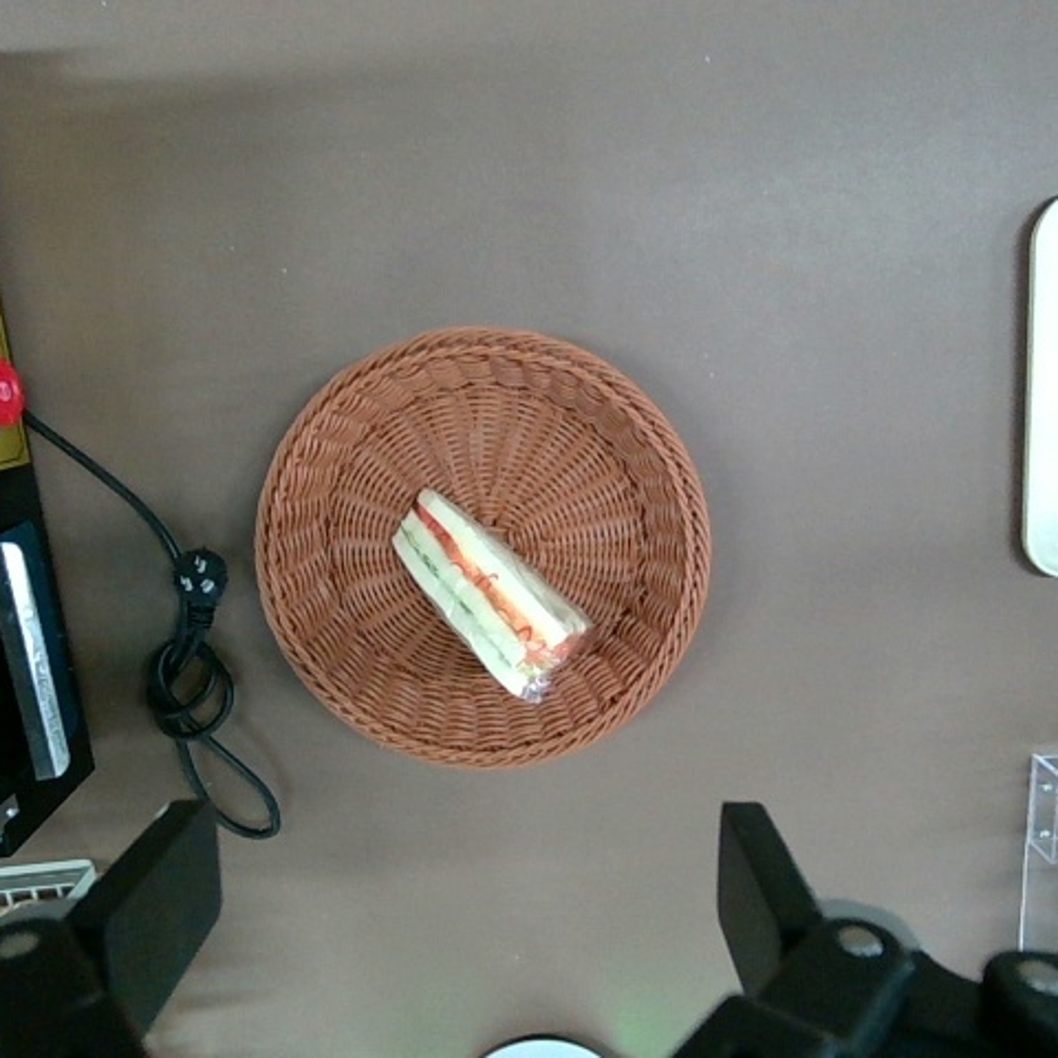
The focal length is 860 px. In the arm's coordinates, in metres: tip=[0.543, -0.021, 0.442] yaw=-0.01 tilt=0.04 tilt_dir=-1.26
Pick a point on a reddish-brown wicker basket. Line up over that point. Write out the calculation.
Reddish-brown wicker basket: at (516, 424)
Where the gripper would land: (509, 490)
Error right in the image ≈ 0.006 m
Error up in the image ≈ 0.044 m
Image right, in the arm's axes = (cos(yaw), sin(yaw)) = (cos(-0.01), sin(-0.01)) = (1.000, -0.010)
Image up, in the arm's axes = (-sin(yaw), cos(yaw)) = (0.010, 1.000)
Move = error right × image right + error up × image up = 0.006 × (1.000, -0.010) + 0.044 × (0.010, 1.000) = (0.006, 0.044) m
Goal = tip + move = (0.543, -0.021) + (0.006, 0.044) = (0.549, 0.023) m
Length of the move = √(0.006² + 0.044²) = 0.044 m
Lined up already (within 0.02 m)? 0.044 ≥ 0.02, so no
